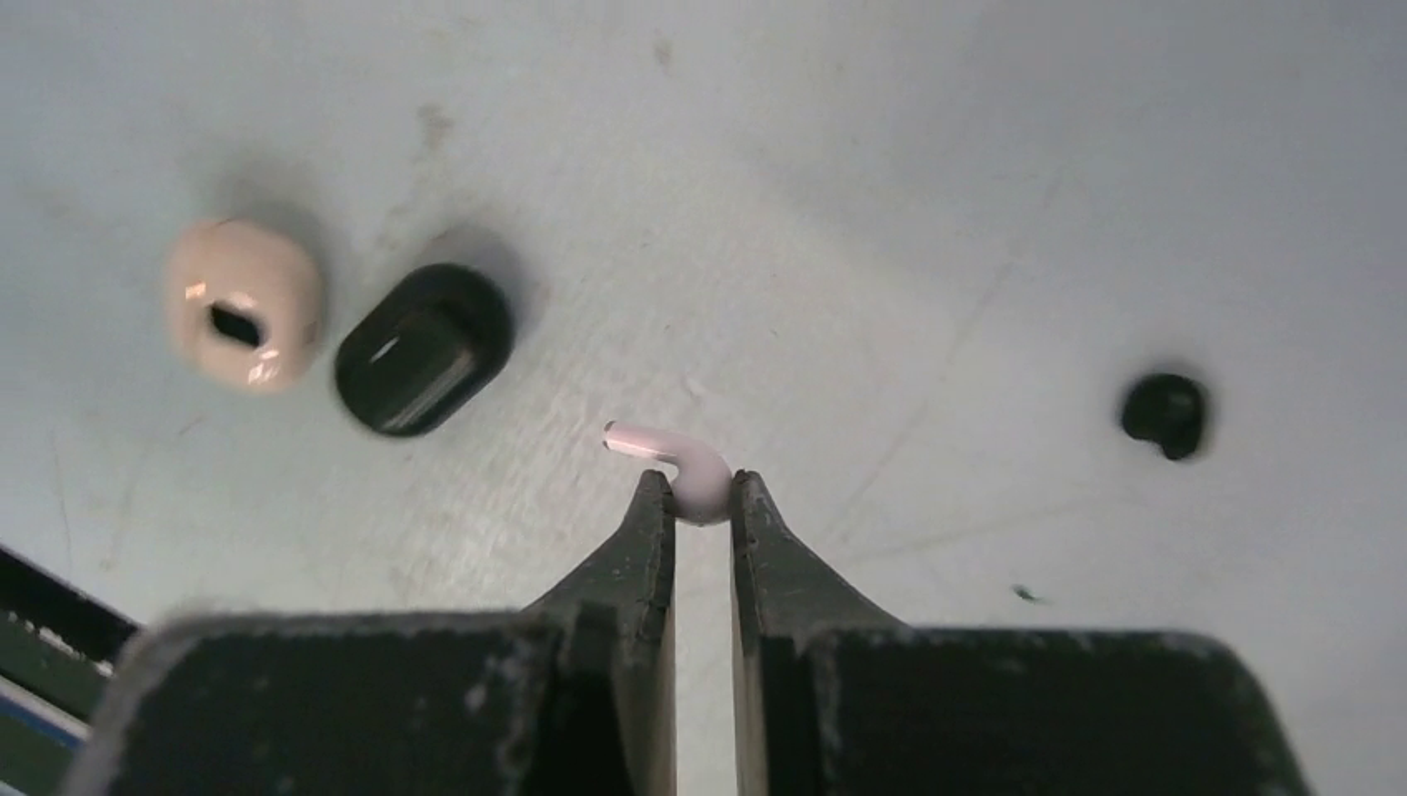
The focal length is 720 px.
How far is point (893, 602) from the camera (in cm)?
24.8
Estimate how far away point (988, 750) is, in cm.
3.0
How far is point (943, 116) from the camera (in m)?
0.19
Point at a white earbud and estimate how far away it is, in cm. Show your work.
Pixel: (241, 274)
Endpoints: (231, 385), (253, 224)
Size in pixels = sqrt((253 - 231)^2 + (385 - 224)^2) = 162 px
Real size: about 5.2 cm
Distance = focal length * real size / size in pixels = 720 * 5.2 / 162 = 23.1 cm
